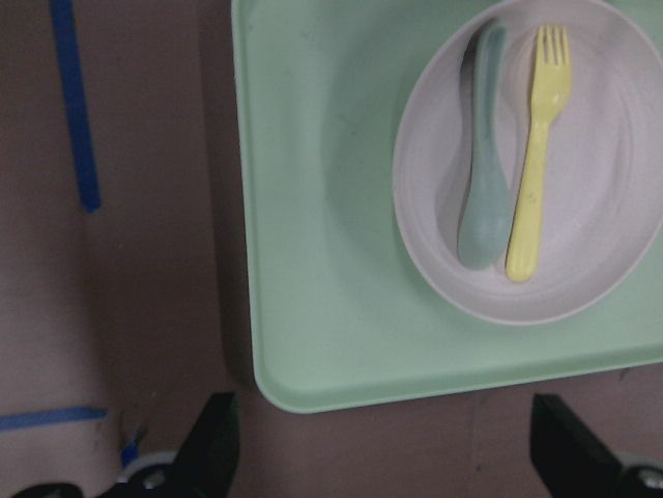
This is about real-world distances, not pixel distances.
Q1. How long would a straight line from the spot at pixel <381, 210> to the spot at pixel <341, 93> be?
A1. around 7.9 centimetres

Q2. Please give distance of the spot at pixel <548, 71> from the spot at pixel <593, 20>.
A2. around 4.8 centimetres

Q3. What is the direct line distance between the spot at pixel <247, 83> and the spot at pixel <289, 156>?
A3. around 5.0 centimetres

